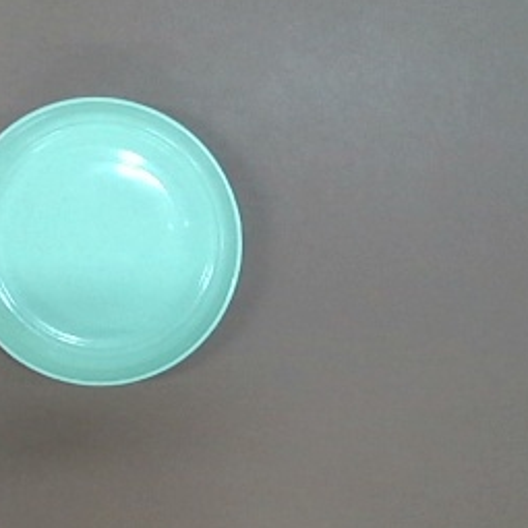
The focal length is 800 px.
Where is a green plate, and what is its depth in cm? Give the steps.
Position in the image: (98, 239)
Endpoints: (97, 98), (97, 386)
Apparent size = 386 - 98 = 288 px
Real size ≈ 19.8 cm
Distance from the camera = focal length * real size / apparent size = 800 * 19.8 / 288 = 55.0 cm
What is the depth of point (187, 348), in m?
0.562
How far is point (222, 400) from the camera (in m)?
0.593
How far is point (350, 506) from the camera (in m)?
0.606
